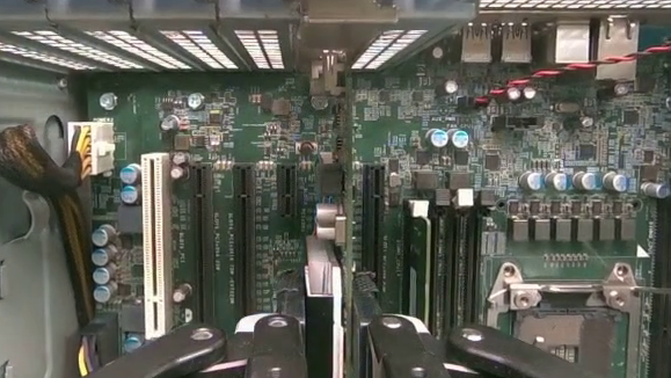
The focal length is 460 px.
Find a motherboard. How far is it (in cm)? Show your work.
Position in the image: (504, 195)
Edge pixels: (91, 189), (657, 223)
Apparent size = √((657 − 91)² + (223 − 189)²) = 567 px
True size ≈ 27.6 cm
Distance from the camera = focal length × true size ÷ apparent size = 460 × 27.6 ÷ 567 = 22.4 cm
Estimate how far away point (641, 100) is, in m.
0.218
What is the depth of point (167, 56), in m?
0.169
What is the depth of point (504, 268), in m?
0.223
